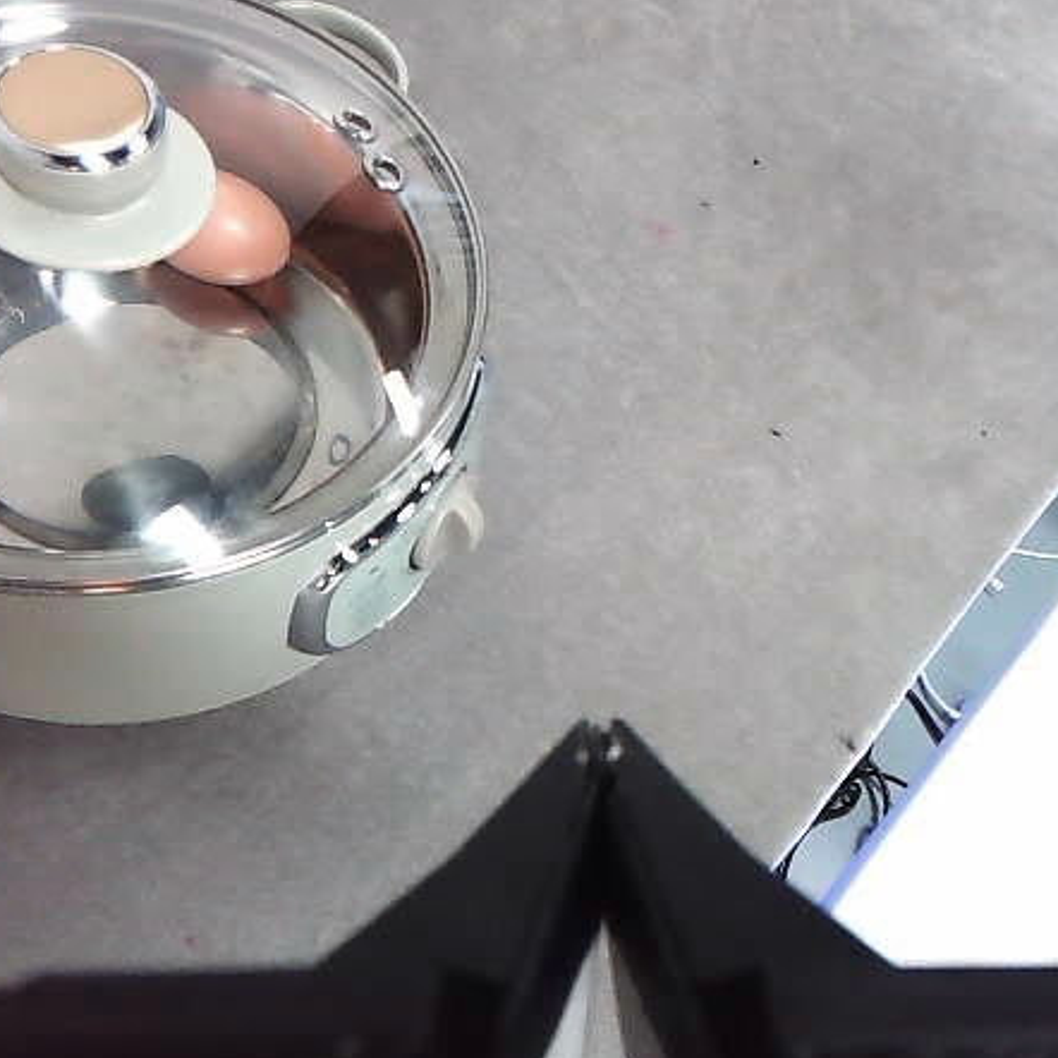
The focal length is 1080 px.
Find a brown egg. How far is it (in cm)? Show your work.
Position in the image: (235, 228)
Edge pixels: (213, 283), (266, 194)
Apparent size = √((266 − 213)² + (283 − 194)²) = 104 px
True size ≈ 4.1 cm
Depth = focal length × true size / apparent size = 1080 × 4.1 / 104 = 42.6 cm
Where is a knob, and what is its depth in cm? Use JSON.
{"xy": [82, 142], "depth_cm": 28.9}
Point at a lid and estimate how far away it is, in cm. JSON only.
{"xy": [178, 420], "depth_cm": 44.0}
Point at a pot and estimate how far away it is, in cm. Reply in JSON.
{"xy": [154, 645], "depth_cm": 32.6}
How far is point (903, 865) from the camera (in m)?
0.476
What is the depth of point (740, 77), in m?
0.657
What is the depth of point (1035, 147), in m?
0.700
